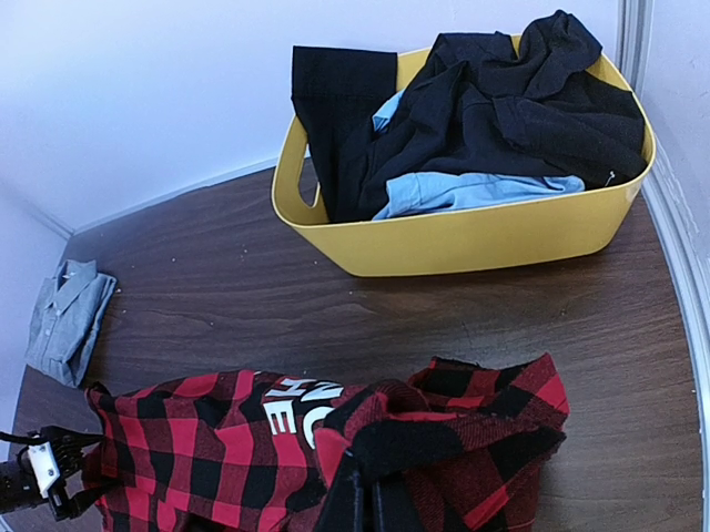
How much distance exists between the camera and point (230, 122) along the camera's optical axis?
488 mm

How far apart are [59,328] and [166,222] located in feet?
0.945

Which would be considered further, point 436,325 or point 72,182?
point 72,182

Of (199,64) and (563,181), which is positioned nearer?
(563,181)

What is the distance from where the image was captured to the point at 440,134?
279 mm

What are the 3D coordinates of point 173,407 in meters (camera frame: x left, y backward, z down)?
(0.186, -0.324, 0.143)

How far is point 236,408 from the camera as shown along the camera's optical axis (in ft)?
1.016

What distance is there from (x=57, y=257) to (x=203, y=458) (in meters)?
0.811

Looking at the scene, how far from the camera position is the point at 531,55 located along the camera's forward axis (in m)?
0.276

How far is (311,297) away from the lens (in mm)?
389

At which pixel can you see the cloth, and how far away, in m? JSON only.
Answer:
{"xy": [277, 442], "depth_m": 0.266}

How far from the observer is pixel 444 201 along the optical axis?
247 mm

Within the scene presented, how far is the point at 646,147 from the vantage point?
0.683 feet

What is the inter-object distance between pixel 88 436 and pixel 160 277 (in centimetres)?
25.5

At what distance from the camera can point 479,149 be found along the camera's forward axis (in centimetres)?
24.9

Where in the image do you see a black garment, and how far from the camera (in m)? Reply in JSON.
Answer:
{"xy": [499, 100], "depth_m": 0.252}

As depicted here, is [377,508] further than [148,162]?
No

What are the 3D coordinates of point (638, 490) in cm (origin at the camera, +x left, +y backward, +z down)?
(-21.0, -19.4, 17.2)

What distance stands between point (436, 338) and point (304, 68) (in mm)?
294
